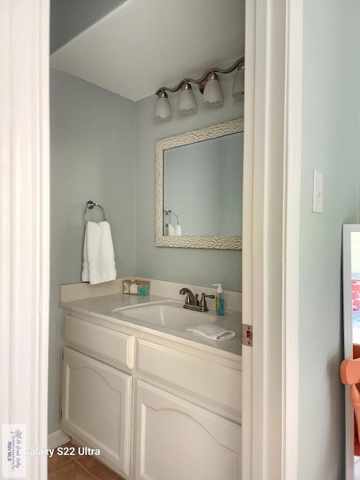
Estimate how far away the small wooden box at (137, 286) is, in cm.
212.3
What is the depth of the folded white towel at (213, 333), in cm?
128.0
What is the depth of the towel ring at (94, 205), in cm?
204.1
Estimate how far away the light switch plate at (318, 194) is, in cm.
100.3
